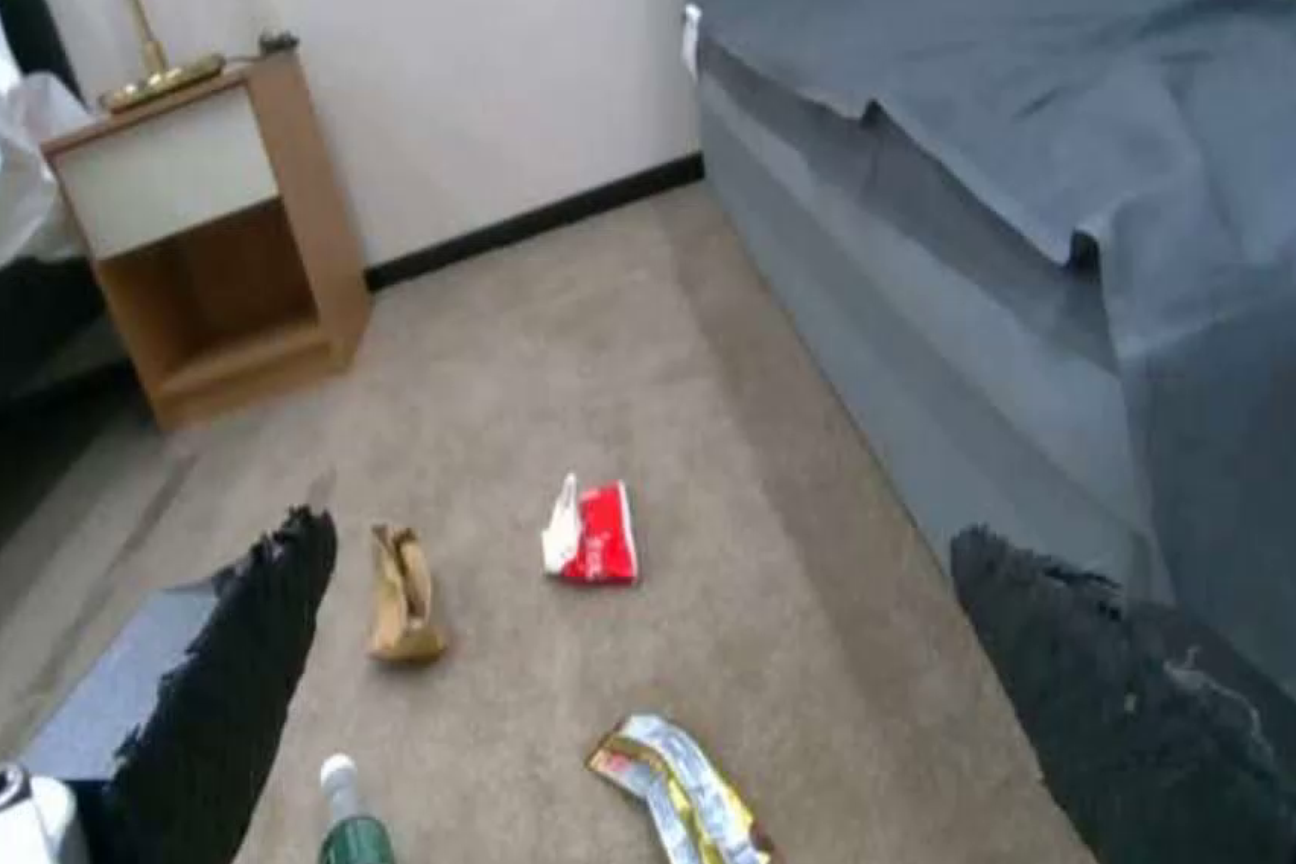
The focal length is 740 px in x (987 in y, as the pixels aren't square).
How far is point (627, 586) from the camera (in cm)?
81.0
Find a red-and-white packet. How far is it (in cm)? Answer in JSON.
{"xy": [589, 545], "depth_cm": 83.9}
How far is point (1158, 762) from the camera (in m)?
0.081
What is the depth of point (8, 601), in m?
1.181
